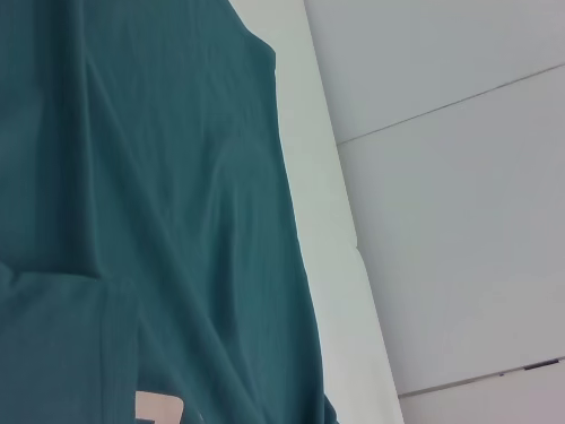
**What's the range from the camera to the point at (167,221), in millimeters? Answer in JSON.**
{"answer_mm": 405}

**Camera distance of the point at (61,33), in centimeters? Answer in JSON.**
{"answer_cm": 34.5}

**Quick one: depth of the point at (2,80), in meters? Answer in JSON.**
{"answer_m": 0.297}

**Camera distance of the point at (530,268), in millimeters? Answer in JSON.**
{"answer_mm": 898}

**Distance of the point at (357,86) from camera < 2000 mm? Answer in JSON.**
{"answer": true}

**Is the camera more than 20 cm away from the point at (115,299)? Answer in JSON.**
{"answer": true}

